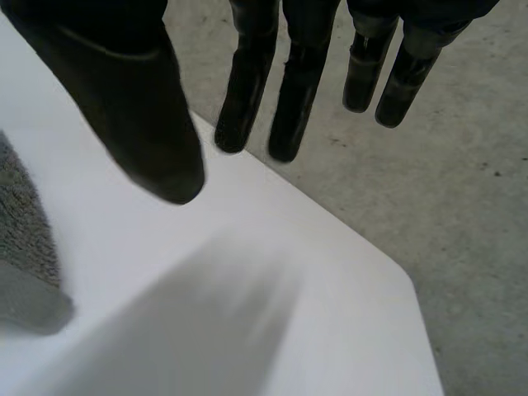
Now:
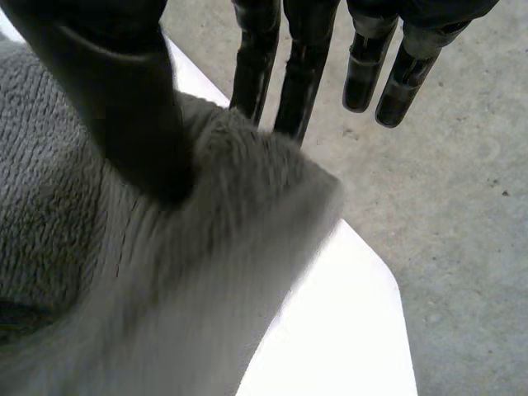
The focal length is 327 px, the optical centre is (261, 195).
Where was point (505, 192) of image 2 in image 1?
[496, 173]
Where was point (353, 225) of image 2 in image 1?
[358, 230]
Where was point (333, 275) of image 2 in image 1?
[339, 278]
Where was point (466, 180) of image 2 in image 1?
[456, 167]
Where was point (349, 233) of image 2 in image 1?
[353, 238]
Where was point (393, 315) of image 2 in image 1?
[408, 310]
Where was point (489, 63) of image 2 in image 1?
[453, 55]
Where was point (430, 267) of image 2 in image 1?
[440, 259]
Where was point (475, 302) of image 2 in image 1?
[493, 286]
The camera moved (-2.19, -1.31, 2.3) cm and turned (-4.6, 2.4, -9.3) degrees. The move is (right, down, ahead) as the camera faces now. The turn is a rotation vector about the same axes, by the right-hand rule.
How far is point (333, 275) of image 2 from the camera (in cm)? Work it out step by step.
Same point in image 1: (339, 278)
Lens distortion: small
Without the rotation = (339, 278) rotated by (4.6, -2.4, 9.3) degrees = (312, 260)
Shift in x = 312 − 333 = -21 px
Pixels from centre = 312 − 261 = 51 px
Depth = (focal length × move right − pixels from centre × move ahead) ÷ shift = (327 × (-2.19) − 51 × 2.3) ÷ (-21) = (-716.13 − 117.3) ÷ (-21) = -833.43 ÷ (-21) = 39.7 cm
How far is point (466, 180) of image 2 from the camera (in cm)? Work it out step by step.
Same point in image 1: (456, 167)
Lens distortion: small
Without the rotation = (456, 167) rotated by (4.6, -2.4, 9.3) degrees = (443, 172)
Shift in x = 443 − 466 = -23 px
Pixels from centre = 443 − 261 = 182 px
Depth = (focal length × move right − pixels from centre × move ahead) ÷ shift = (327 × (-2.19) − 182 × 2.3) ÷ (-23) = (-716.13 − 418.6) ÷ (-23) = -1134.73 ÷ (-23) = 49.3 cm
